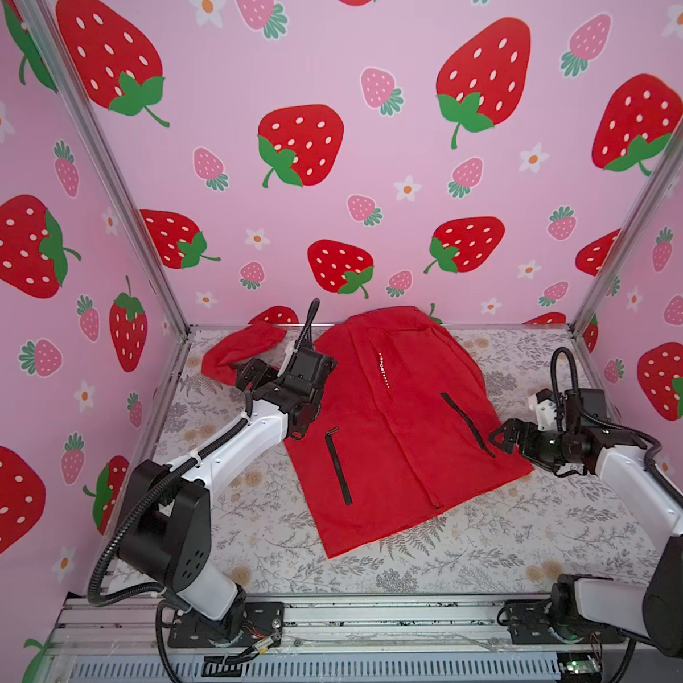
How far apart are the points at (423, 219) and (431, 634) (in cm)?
88.3
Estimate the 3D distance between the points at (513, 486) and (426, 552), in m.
0.252
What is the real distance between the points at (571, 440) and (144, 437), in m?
0.968
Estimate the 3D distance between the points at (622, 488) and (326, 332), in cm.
77.6
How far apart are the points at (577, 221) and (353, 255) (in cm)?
55.8
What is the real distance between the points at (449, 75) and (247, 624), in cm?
107.8
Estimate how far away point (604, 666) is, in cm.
72.2
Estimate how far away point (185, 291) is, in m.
1.167
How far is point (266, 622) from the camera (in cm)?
74.9
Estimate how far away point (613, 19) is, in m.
0.721
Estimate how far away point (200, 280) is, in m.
1.118
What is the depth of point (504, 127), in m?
0.857
